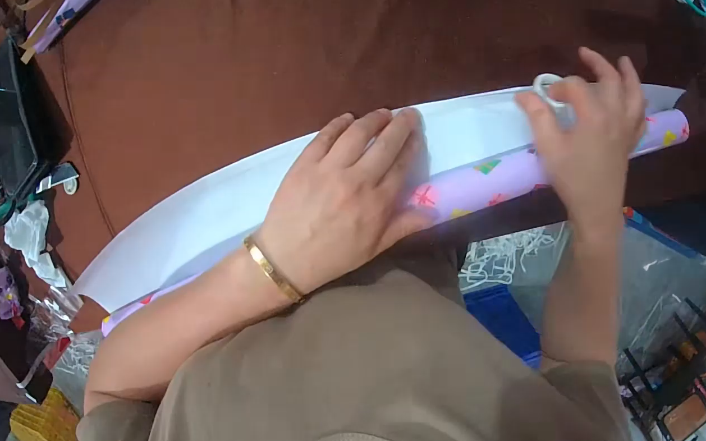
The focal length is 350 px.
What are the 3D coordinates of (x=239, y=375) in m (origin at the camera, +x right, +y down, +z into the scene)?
(-0.068, 0.088, 0.178)

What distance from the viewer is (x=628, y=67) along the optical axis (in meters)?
0.198

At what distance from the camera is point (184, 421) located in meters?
0.158

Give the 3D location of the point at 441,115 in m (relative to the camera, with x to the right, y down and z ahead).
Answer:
(0.069, -0.085, 0.260)

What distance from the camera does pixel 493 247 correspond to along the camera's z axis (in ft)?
3.981

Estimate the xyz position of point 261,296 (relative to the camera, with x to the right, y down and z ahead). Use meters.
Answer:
(-0.061, 0.049, 0.218)

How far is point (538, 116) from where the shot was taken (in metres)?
0.225

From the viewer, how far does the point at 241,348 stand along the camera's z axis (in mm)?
195

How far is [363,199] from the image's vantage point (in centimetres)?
22.0

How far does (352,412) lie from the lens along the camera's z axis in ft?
0.518

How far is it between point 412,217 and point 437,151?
0.211 ft

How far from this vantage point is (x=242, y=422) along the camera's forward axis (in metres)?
0.158

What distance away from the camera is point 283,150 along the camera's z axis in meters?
0.265
